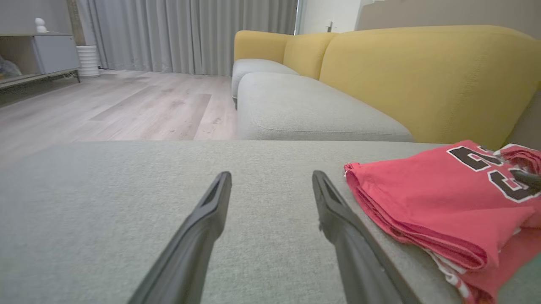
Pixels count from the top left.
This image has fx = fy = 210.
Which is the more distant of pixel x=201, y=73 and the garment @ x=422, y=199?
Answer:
Pixel x=201, y=73
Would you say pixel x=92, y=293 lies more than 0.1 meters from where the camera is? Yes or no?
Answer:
Yes
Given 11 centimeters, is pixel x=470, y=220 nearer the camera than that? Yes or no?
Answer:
No
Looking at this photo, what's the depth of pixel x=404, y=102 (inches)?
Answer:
About 29.8 inches
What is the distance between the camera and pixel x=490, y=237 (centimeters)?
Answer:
About 14.6 centimeters
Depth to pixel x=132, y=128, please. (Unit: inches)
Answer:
About 49.3 inches
